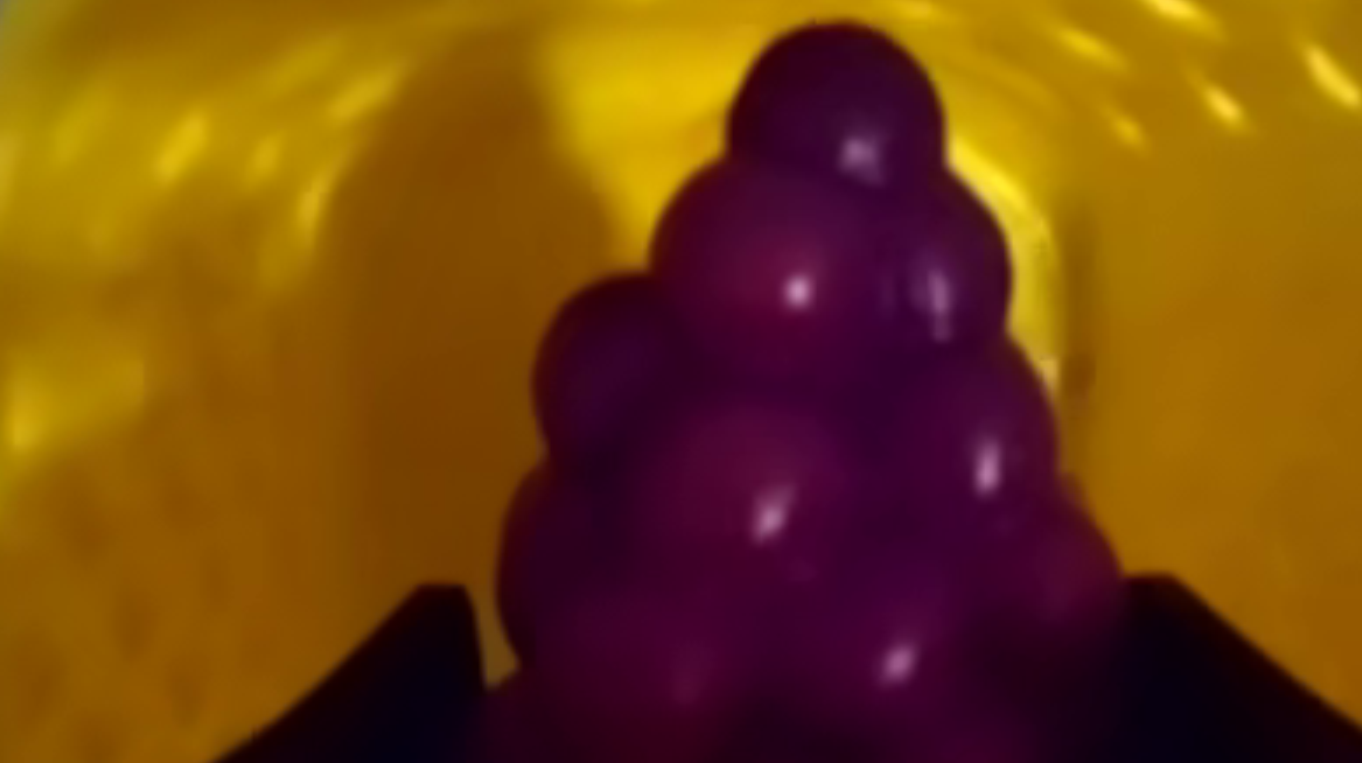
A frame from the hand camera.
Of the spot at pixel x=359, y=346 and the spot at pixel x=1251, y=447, the spot at pixel x=1251, y=447 is higher.
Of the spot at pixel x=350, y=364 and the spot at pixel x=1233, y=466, the spot at pixel x=350, y=364 is lower.
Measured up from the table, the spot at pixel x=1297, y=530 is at 46 mm.
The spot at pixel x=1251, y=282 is 38 mm above the table.
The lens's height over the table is 230 mm.
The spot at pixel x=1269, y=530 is 39 mm above the table.
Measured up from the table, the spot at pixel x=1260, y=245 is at 41 mm.
